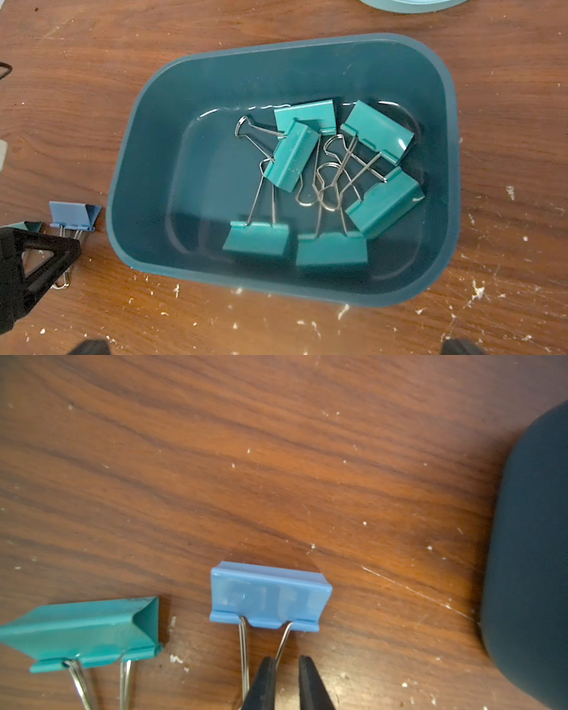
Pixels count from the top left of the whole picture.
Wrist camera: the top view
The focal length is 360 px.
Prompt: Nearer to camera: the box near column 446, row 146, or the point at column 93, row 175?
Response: the box near column 446, row 146

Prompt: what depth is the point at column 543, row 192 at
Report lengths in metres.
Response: 0.258 metres

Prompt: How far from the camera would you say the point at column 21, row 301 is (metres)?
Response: 0.255 metres

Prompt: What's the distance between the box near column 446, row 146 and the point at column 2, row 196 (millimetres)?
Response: 487 millimetres

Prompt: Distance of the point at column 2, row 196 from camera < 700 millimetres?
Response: yes

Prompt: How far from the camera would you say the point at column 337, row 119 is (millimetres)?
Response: 307 millimetres

